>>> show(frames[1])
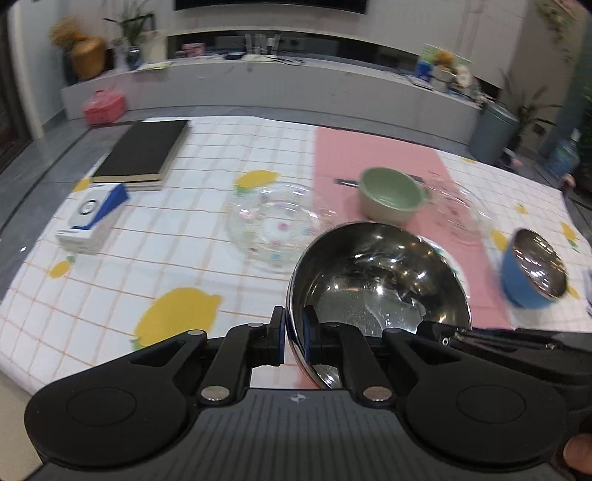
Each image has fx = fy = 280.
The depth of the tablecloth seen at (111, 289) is 27.4 cm.
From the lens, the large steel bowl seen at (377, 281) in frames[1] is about 18.8 cm away.
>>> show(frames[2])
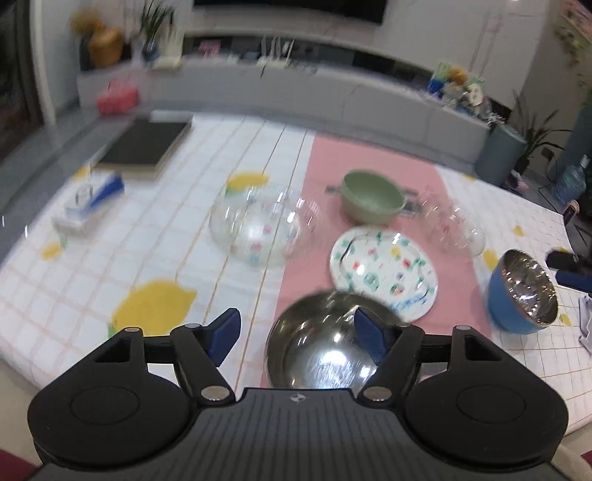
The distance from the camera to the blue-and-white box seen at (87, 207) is 30.8 cm.
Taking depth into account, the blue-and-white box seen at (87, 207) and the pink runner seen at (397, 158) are 59.7 cm apart.
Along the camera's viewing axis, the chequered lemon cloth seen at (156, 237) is 33.1 cm out.
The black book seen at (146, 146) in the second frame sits 43.2 cm from the camera.
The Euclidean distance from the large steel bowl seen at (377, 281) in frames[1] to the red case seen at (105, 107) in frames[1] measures 193.4 cm.
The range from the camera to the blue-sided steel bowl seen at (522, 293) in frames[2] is 30.0 cm.
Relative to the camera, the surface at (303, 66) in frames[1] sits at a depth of 132.6 cm.
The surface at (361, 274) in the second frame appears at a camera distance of 32.9 cm.
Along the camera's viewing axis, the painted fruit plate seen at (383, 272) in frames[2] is 33.8 cm out.
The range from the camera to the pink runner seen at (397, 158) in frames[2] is 56.2 cm.
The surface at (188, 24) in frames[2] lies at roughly 131.4 cm from the camera.
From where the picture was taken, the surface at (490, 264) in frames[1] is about 35.4 cm away.
